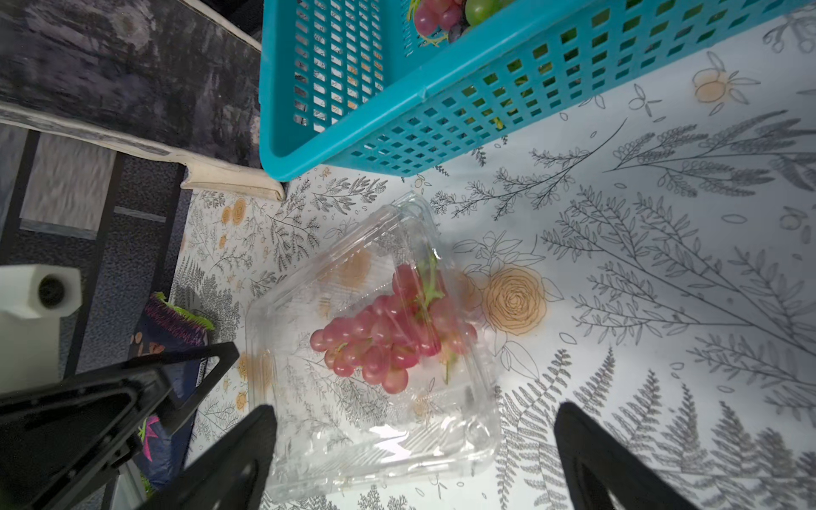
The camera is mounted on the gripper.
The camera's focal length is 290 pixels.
If the gripper's fingertips can go 100 millimetres, is the container located at [355, 434] too far away to reach in a straight line?
a. No
b. Yes
b. Yes
To line up with the teal basket located at [372, 101], should the gripper head left or head right?
a. right
b. left
b. left
Which way, closer to the camera or farther from it, must the container located at [355, 434] be carried to arrive at the teal basket located at [372, 101]?
a. farther
b. closer
b. closer
